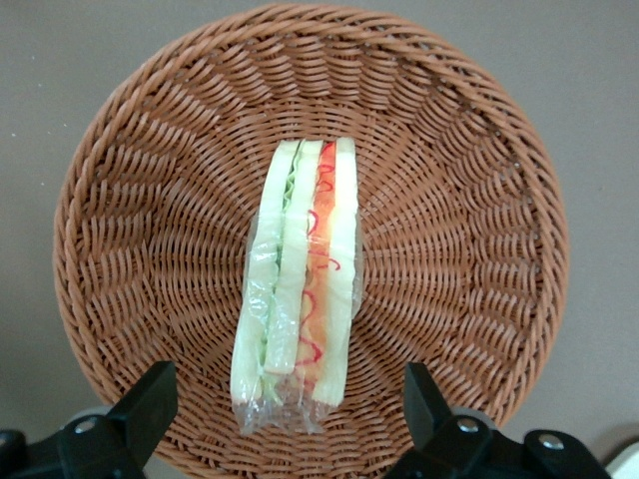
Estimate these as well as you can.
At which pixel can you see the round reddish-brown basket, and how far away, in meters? 120,229, 0.242 m
